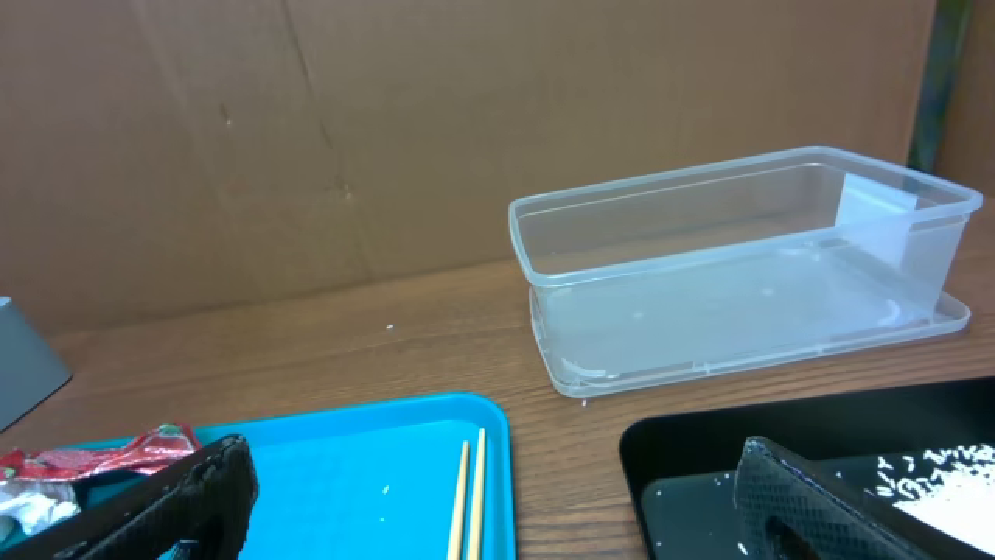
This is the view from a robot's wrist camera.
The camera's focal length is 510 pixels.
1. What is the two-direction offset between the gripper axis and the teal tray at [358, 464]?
In the end effector's frame, pointing the fingers straight at the teal tray at [358, 464] calls for a shift of 9.8 centimetres to the left and 19.9 centimetres down.
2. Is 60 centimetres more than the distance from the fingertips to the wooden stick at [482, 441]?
yes
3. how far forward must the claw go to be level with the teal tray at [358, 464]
Still 19.9 centimetres.
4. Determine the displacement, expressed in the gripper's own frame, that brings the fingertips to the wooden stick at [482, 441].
It's 0.9 centimetres to the left, 17.8 centimetres down and 20.0 centimetres forward.
